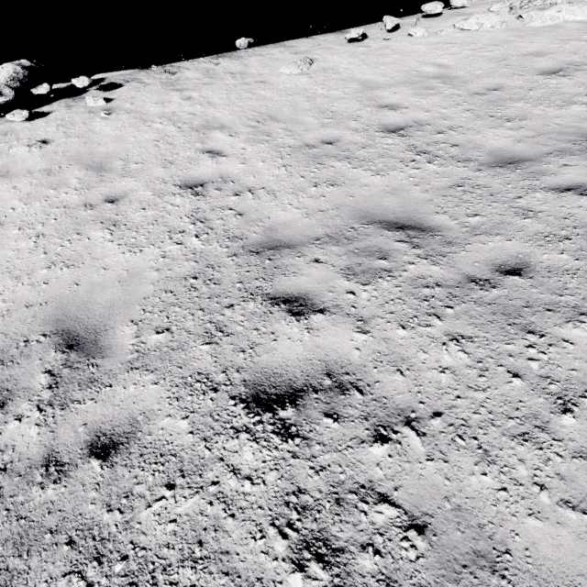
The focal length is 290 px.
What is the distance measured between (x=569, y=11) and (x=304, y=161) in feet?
31.3

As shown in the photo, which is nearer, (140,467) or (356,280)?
(140,467)

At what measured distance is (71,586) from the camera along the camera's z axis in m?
1.75

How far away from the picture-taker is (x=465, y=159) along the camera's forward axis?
16.6ft

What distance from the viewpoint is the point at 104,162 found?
5789 mm

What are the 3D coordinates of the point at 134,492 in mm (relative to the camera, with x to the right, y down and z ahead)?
(-1119, 1397, 2064)

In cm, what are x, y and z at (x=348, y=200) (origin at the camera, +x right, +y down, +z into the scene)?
(86, -147, 462)

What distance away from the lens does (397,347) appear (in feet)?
8.53

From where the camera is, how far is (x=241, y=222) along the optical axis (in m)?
4.45

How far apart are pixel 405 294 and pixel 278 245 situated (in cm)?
179

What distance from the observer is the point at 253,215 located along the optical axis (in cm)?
454

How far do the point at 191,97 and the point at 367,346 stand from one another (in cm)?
836

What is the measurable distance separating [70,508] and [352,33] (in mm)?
12799

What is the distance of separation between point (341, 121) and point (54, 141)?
250 inches

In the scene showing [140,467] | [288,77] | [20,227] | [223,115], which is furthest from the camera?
[288,77]

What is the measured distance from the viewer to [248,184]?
504 cm

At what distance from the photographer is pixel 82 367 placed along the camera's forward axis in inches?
114

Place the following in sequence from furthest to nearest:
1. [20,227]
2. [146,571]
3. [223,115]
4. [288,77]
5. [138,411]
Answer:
1. [288,77]
2. [223,115]
3. [20,227]
4. [138,411]
5. [146,571]

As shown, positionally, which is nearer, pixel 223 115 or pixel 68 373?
pixel 68 373

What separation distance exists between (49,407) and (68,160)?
5481 millimetres

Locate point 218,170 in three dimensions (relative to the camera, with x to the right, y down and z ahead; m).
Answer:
(-1.37, -2.26, 5.38)

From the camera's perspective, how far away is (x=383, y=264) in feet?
11.2
